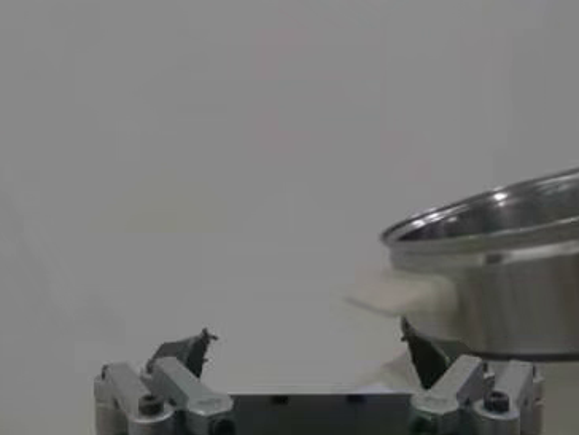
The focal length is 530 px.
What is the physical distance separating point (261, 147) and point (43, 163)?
25.6 centimetres

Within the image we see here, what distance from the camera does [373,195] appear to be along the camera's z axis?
70.3cm

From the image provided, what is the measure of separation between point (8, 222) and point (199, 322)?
0.812 ft

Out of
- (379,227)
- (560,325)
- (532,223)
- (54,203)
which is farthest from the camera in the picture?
(379,227)

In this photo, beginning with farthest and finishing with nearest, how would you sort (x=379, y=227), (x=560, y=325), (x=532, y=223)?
(x=379, y=227), (x=532, y=223), (x=560, y=325)

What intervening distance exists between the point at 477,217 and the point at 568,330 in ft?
0.782

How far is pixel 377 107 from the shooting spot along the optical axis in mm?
707

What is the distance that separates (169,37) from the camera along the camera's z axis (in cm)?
62.8

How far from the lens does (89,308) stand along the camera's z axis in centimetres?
60.7

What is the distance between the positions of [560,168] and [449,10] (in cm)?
28.2

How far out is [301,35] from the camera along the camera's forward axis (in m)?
0.675

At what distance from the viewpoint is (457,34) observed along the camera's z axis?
29.14 inches

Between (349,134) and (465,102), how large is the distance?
0.183 meters

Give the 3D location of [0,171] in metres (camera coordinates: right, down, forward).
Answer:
(-0.324, -0.052, 0.581)

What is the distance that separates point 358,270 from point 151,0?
16.52 inches

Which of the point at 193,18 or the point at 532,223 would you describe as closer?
the point at 532,223

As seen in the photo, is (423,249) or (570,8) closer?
(423,249)

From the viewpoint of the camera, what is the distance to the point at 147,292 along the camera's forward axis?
2.049ft

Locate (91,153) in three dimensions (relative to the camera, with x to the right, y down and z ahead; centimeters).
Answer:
(-23.0, -7.4, 60.5)

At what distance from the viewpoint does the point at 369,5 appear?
2.304ft

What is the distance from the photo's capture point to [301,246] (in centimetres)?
67.4

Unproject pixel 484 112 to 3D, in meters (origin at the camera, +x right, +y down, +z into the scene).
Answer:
(0.276, -0.148, 0.751)

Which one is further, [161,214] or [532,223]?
[161,214]
